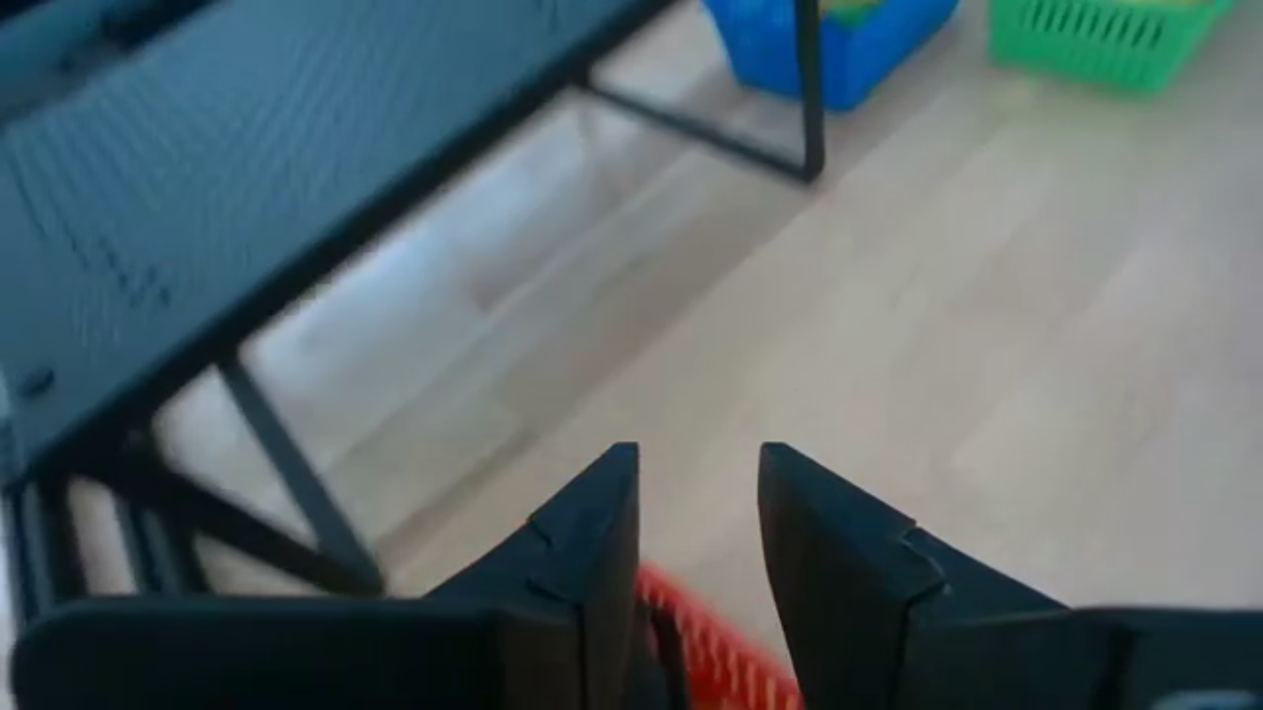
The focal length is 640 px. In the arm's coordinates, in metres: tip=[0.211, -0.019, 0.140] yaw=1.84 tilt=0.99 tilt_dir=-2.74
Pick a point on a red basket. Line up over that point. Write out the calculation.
Red basket: pixel (739, 679)
Where the gripper would land: (741, 621)
Gap right in the picture ≈ -0.002 m
Gap up in the picture ≈ -0.013 m
Picture right, in the arm's axes = (cos(yaw), sin(yaw)) = (cos(1.84), sin(1.84)) = (-0.266, 0.964)
Picture up, in the arm's axes = (-sin(yaw), cos(yaw)) = (-0.964, -0.266)
Move = gap right × picture right + gap up × picture up = -0.002 × (-0.266, 0.964) + (-0.013) × (-0.964, -0.266) = (0.013, 0.002) m
Target = tip + move = (0.211, -0.019) + (0.013, 0.002) = (0.224, -0.017) m
Distance to move = √(0.013² + 0.002²) = 0.013 m
Lined up before the move (within 0.02 m)? 0.013 < 0.02, so yes
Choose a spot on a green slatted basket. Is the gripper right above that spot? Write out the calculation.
Green slatted basket: pixel (1119, 42)
Where the gripper would land: (741, 621)
Gap right in the picture ≈ 0.217 m
Gap up in the picture ≈ 0.273 m
Picture right, in the arm's axes = (cos(yaw), sin(yaw)) = (cos(1.84), sin(1.84)) = (-0.266, 0.964)
Picture up, in the arm's axes = (-sin(yaw), cos(yaw)) = (-0.964, -0.266)
Move = gap right × picture right + gap up × picture up = 0.217 × (-0.266, 0.964) + 0.273 × (-0.964, -0.266) = (-0.321, 0.137) m
Target = tip + move = (0.211, -0.019) + (-0.321, 0.137) = (-0.110, 0.118) m
Distance to move = √((-0.321)² + 0.137²) = 0.349 m
Lined up (within 0.02 m)? 0.349 ≥ 0.02, so no
